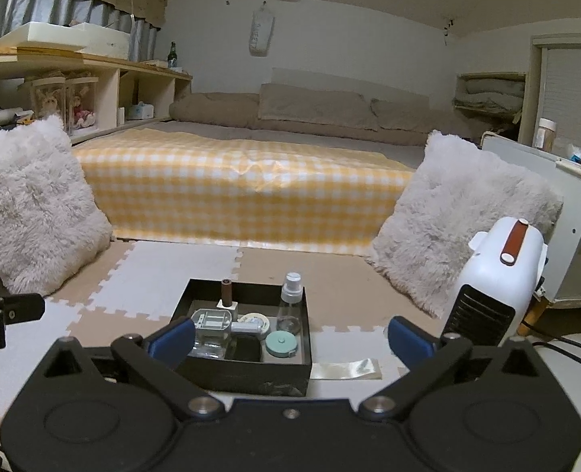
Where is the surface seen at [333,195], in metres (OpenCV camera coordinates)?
(0.100, -0.096, 0.694)

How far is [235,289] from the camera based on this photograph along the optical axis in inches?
19.91

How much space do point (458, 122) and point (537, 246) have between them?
1.952 meters

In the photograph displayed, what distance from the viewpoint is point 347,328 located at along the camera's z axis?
515 millimetres

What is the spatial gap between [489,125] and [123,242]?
2.355 metres

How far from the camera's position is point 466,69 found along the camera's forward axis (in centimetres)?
176.8

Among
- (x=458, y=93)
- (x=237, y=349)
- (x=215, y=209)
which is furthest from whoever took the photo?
(x=458, y=93)

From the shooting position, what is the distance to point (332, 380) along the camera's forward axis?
15.92 inches

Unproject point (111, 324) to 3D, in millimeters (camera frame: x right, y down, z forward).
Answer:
(-322, 156, 451)

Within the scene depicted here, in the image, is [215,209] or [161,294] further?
[215,209]

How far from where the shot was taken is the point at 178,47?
1742mm

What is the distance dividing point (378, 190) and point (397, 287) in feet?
0.773

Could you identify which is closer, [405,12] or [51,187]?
[51,187]

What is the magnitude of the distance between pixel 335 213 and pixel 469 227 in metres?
0.325

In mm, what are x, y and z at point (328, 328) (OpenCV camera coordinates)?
(68, 164, 514)

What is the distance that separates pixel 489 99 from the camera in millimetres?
1497

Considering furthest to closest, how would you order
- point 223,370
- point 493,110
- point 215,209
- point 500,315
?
1. point 493,110
2. point 215,209
3. point 223,370
4. point 500,315

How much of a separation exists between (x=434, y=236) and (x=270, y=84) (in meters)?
1.739

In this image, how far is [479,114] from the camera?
70.65 inches

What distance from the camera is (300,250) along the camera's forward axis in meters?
0.778

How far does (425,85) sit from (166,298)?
2288 mm

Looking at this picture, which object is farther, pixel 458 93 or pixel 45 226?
pixel 458 93

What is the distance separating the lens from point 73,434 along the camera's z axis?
1.39 inches
